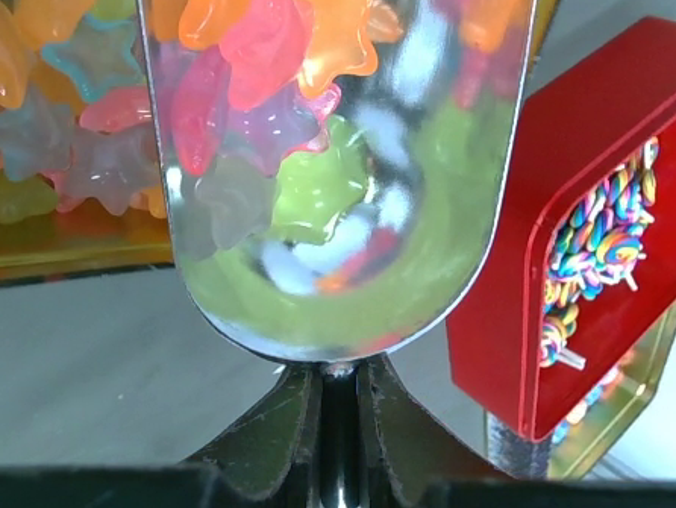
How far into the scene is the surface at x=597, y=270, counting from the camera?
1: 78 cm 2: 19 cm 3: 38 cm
3
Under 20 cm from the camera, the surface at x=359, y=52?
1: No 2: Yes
2
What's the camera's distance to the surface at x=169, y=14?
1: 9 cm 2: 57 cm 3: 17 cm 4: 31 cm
1
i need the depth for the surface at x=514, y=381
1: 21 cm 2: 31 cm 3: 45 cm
2
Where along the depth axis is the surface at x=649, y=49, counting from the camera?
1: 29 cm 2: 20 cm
1
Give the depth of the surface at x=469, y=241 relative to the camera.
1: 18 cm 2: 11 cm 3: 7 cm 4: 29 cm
2
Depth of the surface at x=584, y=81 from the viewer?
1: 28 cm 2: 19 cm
1
